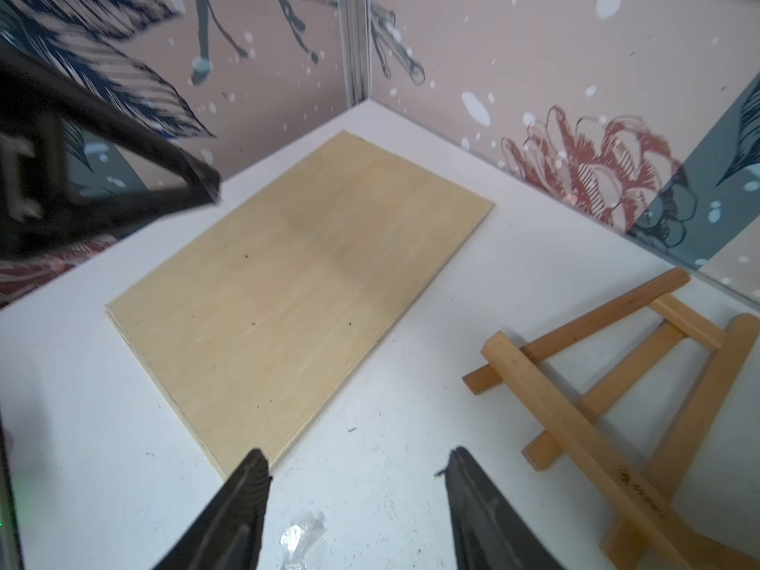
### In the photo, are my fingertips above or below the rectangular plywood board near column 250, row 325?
below

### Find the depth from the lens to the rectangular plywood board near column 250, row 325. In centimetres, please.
approx. 37.8 centimeters

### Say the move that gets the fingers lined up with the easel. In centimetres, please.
21.2 centimeters to the right; 15.2 centimeters down

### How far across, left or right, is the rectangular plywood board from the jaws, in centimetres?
12.8 centimeters to the left

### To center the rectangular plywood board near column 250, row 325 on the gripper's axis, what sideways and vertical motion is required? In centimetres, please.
12.8 centimeters to the left; 12.4 centimeters down

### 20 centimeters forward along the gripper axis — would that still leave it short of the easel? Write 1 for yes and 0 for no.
0

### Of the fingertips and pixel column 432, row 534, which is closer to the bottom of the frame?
pixel column 432, row 534

